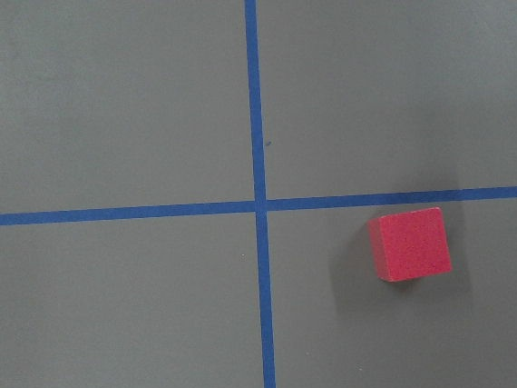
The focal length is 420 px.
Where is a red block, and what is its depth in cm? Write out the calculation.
Position in the image: (408, 240)
Edges: (373, 251), (445, 238)
Apparent size = √((445 - 373)² + (251 - 238)²) = 73 px
Physical size ≈ 5.9 cm
Depth = focal length · physical size / apparent size = 420 · 5.9 / 73 = 33.9 cm
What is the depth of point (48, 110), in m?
0.377
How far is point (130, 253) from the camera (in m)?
0.370
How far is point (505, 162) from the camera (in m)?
0.380
